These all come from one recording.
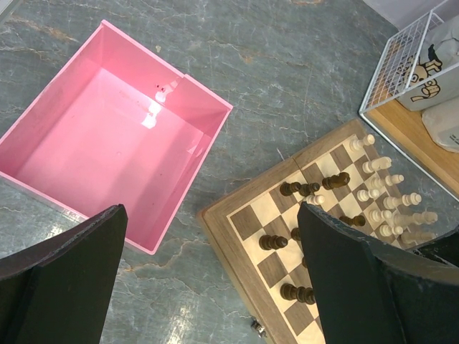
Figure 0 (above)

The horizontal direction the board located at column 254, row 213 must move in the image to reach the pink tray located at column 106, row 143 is left.
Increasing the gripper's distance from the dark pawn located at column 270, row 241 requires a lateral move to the left.
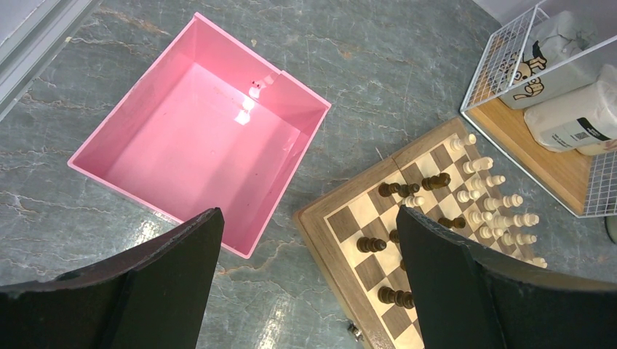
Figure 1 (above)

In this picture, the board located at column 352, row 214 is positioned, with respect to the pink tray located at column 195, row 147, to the right.
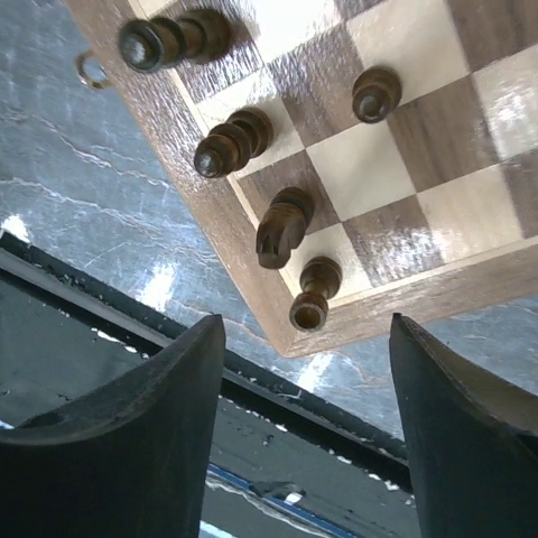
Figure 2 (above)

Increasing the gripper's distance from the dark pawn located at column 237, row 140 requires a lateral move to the right.
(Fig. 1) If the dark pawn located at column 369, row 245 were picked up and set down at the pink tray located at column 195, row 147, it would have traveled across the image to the left.
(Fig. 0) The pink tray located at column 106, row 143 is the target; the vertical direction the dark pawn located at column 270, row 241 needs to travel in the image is up.
